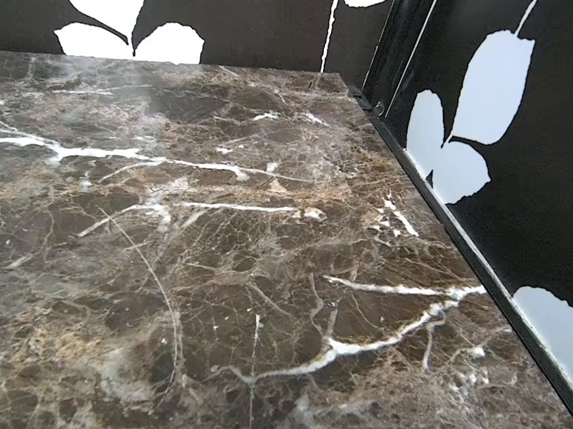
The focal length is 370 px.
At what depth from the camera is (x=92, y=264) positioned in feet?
0.682

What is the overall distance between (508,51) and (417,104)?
4.39 inches

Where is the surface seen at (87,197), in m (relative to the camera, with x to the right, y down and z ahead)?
(-0.134, -0.010, 0.241)

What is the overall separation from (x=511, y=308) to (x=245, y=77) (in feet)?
1.040

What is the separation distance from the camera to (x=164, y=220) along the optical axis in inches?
9.55

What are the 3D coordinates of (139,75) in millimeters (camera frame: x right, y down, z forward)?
(-141, -122, 355)

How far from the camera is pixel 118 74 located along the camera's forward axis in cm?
34.9

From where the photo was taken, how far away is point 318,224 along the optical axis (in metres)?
0.273

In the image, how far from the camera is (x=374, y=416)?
184 millimetres

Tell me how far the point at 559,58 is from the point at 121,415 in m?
0.376

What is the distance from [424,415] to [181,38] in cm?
38.8

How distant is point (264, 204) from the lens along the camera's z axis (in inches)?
10.78

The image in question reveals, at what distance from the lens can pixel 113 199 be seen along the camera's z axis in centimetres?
24.5

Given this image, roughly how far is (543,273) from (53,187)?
377 mm

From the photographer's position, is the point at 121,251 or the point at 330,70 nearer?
the point at 121,251

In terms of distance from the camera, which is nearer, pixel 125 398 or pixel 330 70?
pixel 125 398

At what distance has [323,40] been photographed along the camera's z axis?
44.3cm

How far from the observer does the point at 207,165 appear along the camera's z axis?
290mm

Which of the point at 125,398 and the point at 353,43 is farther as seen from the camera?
the point at 353,43

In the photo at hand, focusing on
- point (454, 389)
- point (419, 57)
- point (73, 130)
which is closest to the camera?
point (454, 389)

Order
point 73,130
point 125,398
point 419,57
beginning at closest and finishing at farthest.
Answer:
1. point 125,398
2. point 73,130
3. point 419,57

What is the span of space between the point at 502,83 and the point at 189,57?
30.9 cm

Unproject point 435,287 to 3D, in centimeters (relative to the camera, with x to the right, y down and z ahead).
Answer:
(10.2, 4.8, 25.5)
